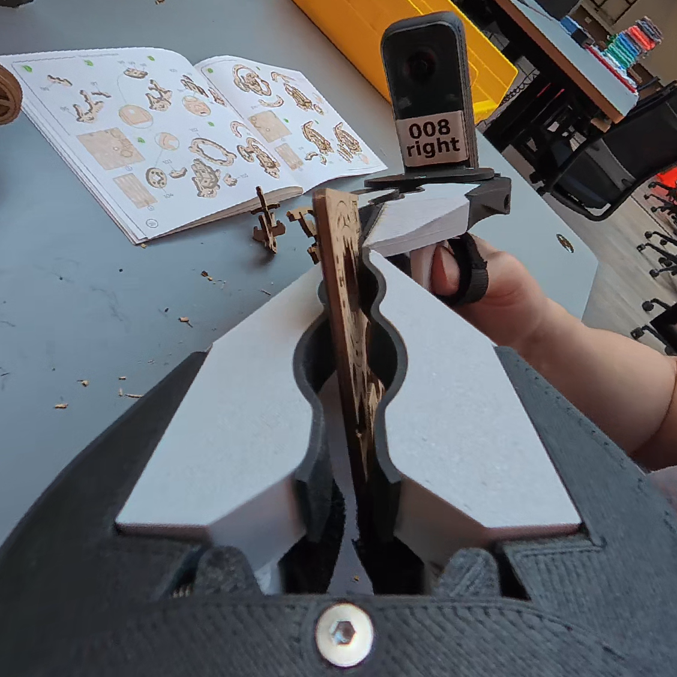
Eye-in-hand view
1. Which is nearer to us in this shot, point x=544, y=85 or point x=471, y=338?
point x=471, y=338
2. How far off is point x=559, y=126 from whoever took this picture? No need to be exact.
2177 mm
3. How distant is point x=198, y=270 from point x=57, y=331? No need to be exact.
82 mm
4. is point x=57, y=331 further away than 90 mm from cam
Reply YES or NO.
YES
